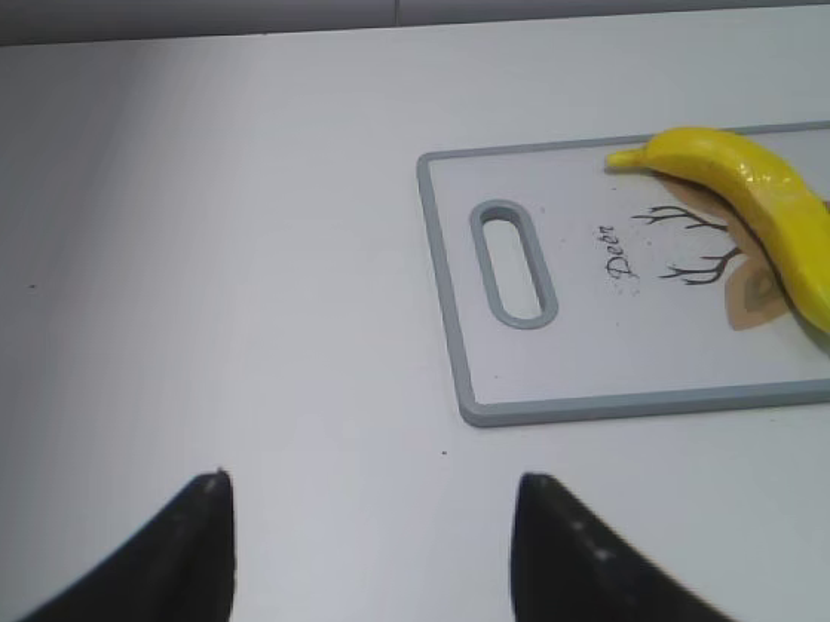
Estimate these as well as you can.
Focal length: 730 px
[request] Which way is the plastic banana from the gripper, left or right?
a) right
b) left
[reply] a) right
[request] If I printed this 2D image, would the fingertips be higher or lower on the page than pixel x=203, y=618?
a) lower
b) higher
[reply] b) higher
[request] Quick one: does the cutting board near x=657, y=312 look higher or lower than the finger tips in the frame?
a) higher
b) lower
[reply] a) higher
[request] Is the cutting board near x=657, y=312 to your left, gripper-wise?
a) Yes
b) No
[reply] b) No
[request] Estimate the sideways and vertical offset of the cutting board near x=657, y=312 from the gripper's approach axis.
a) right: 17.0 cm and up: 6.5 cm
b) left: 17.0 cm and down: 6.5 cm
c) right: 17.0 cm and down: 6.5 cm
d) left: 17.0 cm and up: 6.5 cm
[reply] c) right: 17.0 cm and down: 6.5 cm
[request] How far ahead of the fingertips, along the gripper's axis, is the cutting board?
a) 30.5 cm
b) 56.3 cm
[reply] a) 30.5 cm
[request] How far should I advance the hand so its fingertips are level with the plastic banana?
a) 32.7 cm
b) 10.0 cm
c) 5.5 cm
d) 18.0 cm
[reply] a) 32.7 cm
